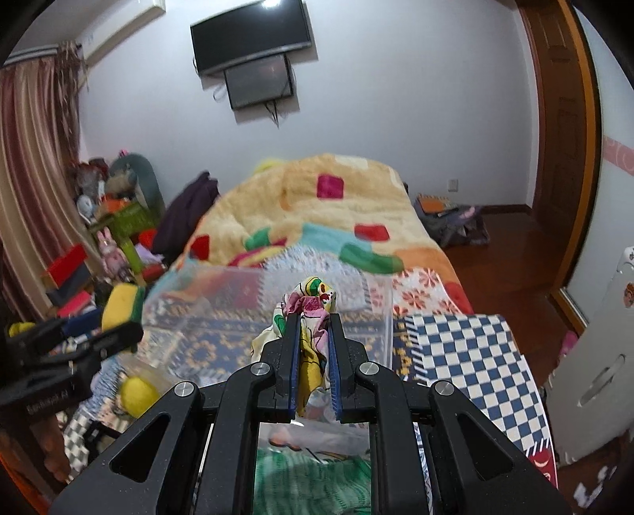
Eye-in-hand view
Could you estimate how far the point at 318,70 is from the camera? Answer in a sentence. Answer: Its depth is about 1.146 m.
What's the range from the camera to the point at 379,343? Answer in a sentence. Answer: I'd estimate 0.251 m.
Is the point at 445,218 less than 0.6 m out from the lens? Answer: no
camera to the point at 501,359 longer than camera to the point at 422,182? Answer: no
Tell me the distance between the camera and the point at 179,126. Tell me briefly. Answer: 1.337 m from the camera.
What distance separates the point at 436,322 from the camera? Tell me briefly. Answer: Estimated at 0.259 m.
